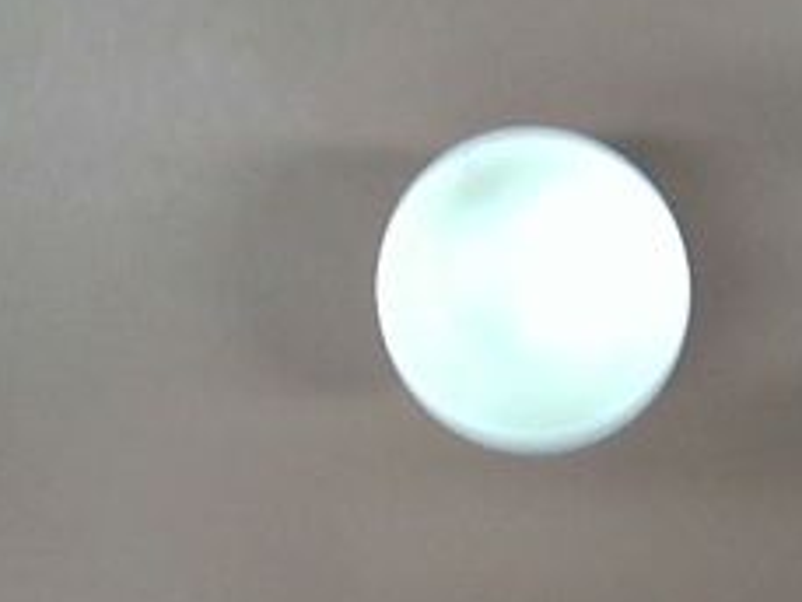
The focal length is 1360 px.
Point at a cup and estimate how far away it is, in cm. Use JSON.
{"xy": [537, 292], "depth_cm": 34.6}
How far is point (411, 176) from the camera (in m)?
0.409
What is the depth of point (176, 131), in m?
0.404
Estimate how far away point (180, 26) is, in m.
0.398
